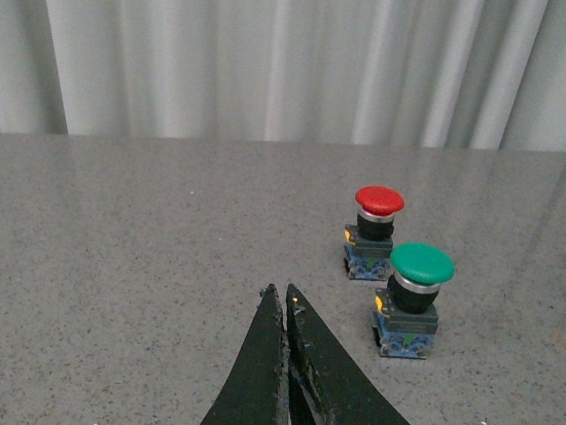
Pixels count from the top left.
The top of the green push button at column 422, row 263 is 7.7 centimetres above the table.
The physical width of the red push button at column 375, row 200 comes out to 3.6 centimetres.
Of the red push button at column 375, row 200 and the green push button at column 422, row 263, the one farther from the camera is the red push button.
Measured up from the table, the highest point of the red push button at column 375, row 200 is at 7.8 centimetres.
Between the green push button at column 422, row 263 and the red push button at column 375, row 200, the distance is 8.4 centimetres.
